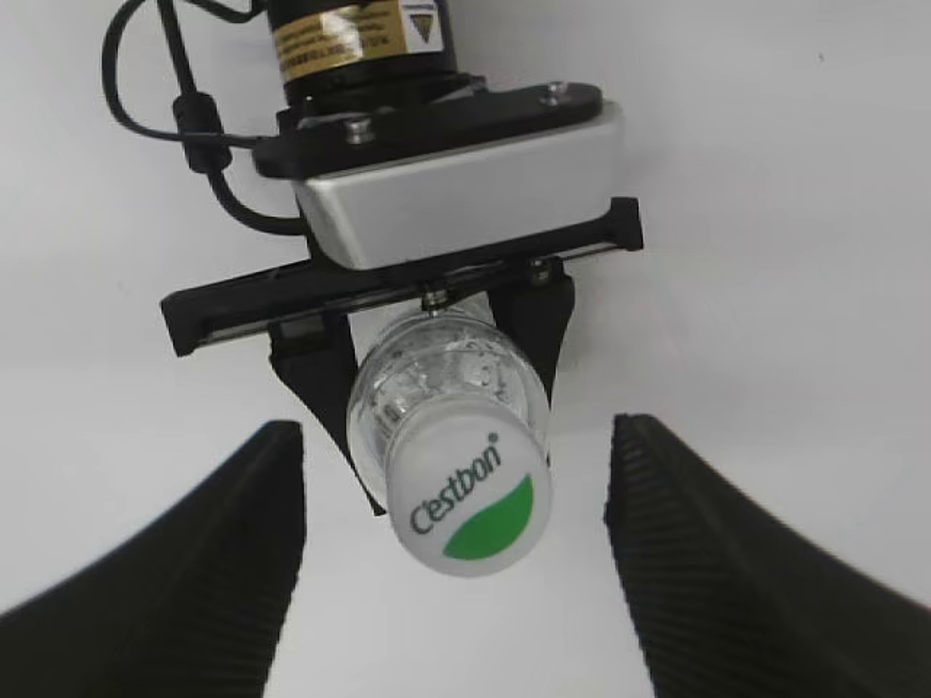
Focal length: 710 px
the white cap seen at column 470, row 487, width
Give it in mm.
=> Looks like 31 mm.
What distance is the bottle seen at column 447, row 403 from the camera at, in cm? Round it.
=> It's about 14 cm away.
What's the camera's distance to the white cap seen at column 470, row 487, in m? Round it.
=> Close to 0.13 m.
